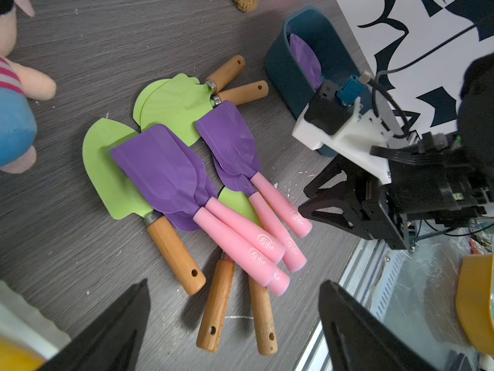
Query: Suppose you stand behind the camera facing the same way. Which shoulder, left or right, is the green blades farther from?
Result: Right.
Query: If this photo were flipped upside down, would the wooden handles appear below the green blades?
Result: No.
